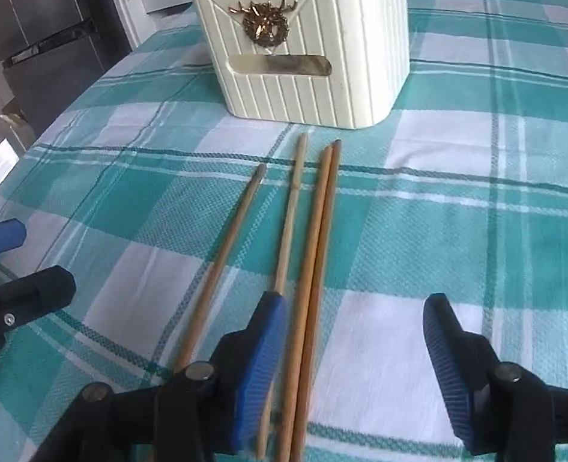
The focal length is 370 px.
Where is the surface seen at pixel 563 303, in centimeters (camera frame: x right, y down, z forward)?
(14.8, 4.3, 15.5)

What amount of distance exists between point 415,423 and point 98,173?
0.355 m

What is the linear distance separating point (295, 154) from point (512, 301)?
0.192 metres

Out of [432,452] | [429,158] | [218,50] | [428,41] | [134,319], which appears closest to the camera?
[432,452]

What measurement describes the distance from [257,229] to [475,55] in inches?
11.75

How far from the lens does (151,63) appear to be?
1.697 ft

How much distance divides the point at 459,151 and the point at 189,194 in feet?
0.687

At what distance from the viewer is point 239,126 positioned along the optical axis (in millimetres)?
331

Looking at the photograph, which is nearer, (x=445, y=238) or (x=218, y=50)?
(x=445, y=238)

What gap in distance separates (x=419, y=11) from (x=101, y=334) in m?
0.527

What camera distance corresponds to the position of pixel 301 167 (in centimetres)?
26.8

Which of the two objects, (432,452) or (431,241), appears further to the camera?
(431,241)

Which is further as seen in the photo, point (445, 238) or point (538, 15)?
point (538, 15)

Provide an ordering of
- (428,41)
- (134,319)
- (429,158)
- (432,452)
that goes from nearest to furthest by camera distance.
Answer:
(432,452) < (134,319) < (429,158) < (428,41)

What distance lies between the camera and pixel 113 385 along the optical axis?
19.7cm

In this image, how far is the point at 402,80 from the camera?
1.008ft

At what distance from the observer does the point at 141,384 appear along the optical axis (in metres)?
0.194

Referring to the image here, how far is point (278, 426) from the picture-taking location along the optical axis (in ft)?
0.533

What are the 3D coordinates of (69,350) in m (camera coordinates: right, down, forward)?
(-0.156, 0.086, 0.222)

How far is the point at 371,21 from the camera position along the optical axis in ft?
0.721

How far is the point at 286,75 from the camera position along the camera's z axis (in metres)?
0.275

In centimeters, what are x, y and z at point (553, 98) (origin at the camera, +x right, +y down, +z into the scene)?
(24.1, -12.0, 25.4)

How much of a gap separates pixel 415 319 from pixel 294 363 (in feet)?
0.217
